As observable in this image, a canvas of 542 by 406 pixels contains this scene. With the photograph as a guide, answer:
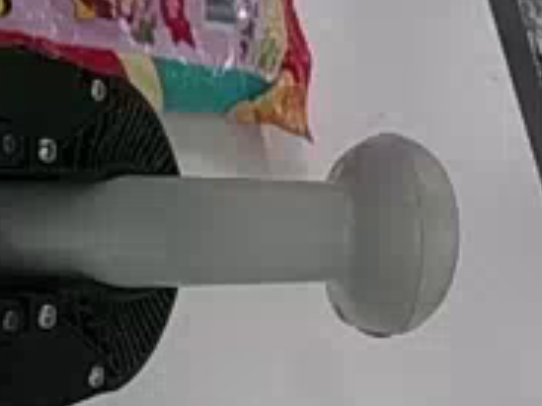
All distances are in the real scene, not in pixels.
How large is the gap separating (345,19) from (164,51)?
0.201 metres

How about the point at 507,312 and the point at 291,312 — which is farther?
the point at 507,312

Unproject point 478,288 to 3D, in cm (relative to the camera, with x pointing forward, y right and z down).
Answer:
(48.1, 16.1, 6.7)

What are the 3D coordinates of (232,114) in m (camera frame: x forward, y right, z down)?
(0.355, -0.019, -0.047)

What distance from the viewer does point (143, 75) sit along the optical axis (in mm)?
316

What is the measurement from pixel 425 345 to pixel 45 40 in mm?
290

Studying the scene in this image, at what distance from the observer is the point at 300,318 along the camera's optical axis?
370 mm

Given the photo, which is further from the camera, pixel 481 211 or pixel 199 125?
pixel 481 211

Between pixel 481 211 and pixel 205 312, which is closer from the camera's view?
pixel 205 312

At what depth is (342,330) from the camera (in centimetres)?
38.6

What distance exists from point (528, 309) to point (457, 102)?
18.8cm

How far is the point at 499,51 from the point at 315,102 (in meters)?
0.277

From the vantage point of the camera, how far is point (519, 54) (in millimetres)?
2323

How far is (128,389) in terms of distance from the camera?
30.1cm

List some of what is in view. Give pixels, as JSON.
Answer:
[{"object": "scanner", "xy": [244, 232]}]

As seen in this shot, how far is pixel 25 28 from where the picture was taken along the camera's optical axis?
287mm

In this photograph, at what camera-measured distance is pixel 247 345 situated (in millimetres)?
344

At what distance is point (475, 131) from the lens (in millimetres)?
543
